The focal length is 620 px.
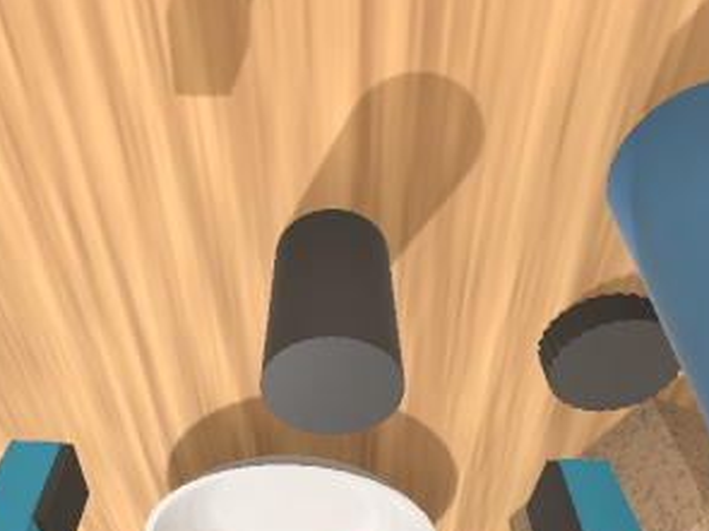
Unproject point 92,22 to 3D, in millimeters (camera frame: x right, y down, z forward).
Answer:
(-59, -54, 138)

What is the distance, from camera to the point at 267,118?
153 mm

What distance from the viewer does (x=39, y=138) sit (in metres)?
0.15

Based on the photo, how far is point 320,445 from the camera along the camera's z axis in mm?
230

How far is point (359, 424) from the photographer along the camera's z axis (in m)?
0.14

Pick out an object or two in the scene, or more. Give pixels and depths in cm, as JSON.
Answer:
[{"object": "cylinder", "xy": [332, 327], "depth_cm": 13.1}, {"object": "cap", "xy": [606, 354], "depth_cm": 18.8}]

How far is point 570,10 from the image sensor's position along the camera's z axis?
0.14 m

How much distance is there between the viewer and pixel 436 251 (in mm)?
178

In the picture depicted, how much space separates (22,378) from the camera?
0.670ft

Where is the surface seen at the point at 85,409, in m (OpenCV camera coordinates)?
(-0.097, 0.052, 0.215)

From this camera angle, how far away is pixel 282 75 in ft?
0.48
